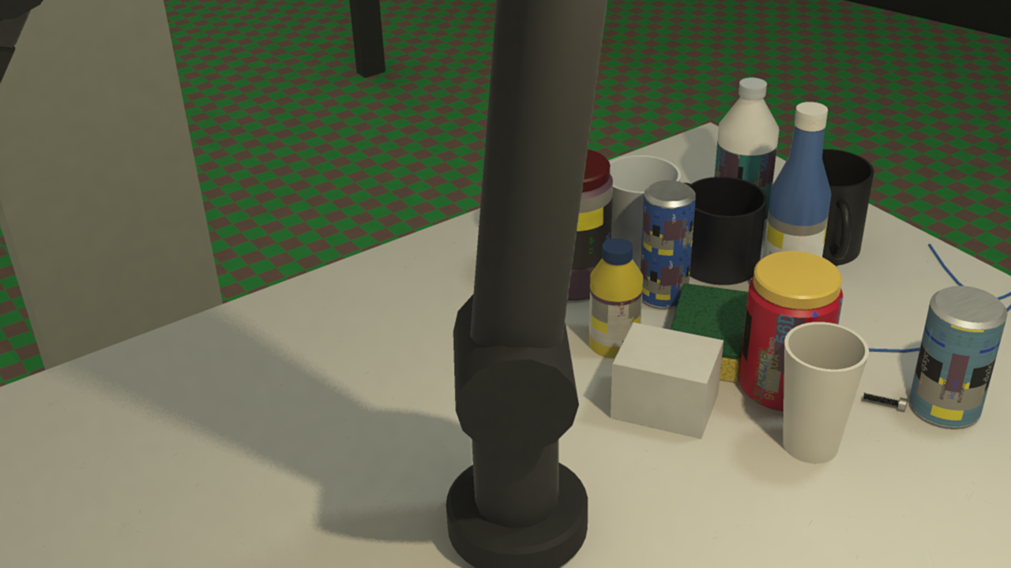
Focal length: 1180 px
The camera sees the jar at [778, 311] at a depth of 1.07 m.
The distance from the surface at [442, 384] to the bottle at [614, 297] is 0.19 m.
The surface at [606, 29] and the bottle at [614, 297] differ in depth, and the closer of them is the bottle at [614, 297].
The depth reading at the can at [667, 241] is 1.23 m.
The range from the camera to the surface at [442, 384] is 1.18 m.
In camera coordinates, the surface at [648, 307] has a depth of 1.28 m.
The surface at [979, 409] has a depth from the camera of 1.10 m.
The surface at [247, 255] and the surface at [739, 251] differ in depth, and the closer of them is the surface at [739, 251].
